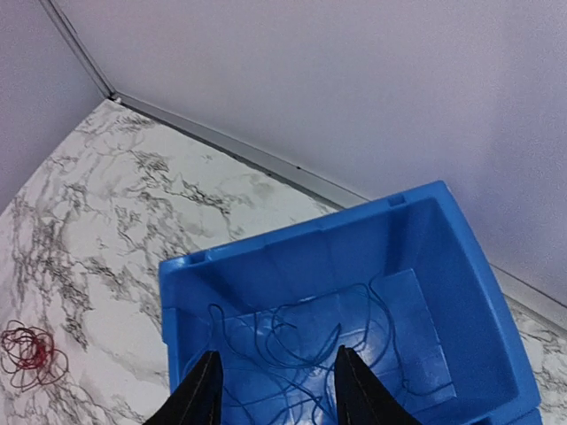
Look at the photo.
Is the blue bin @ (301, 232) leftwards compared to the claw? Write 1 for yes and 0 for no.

0

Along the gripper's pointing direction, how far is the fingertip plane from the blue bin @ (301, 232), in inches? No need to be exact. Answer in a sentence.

The remaining forward travel before the fingers are even with the blue bin @ (301, 232) is 4 in.

